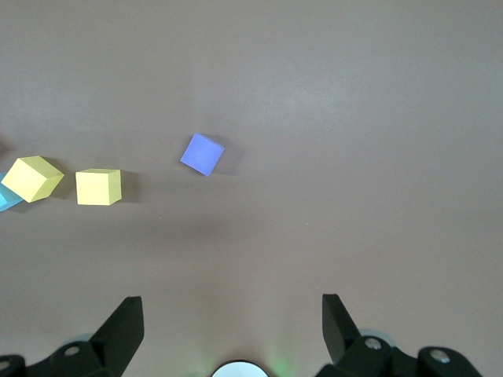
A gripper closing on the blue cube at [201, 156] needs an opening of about 0.059 meters.
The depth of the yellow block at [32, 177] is 0.560 meters.
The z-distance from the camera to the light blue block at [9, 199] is 0.572 meters.
